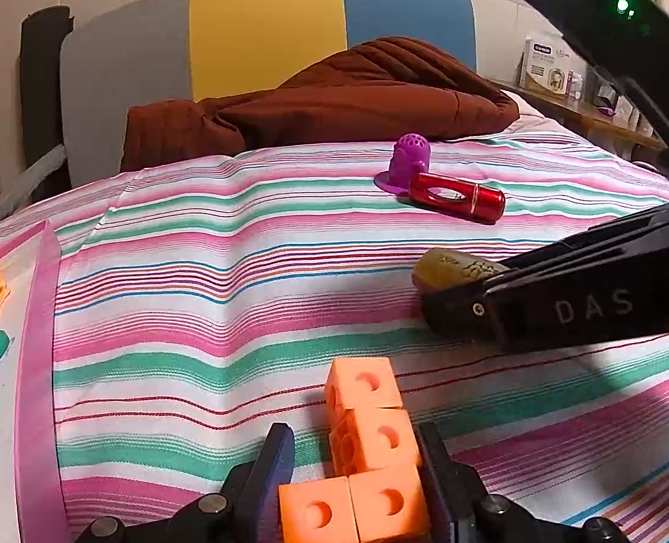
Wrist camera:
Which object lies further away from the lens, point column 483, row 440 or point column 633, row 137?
point column 633, row 137
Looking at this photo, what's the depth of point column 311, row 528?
7.7 centimeters
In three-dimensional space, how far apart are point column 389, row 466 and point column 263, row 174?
27.8 centimeters
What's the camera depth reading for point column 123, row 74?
71.9 centimeters
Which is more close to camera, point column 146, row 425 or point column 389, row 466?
point column 389, row 466
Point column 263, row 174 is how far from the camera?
31.8 centimeters
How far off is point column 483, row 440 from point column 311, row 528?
7.1 centimeters
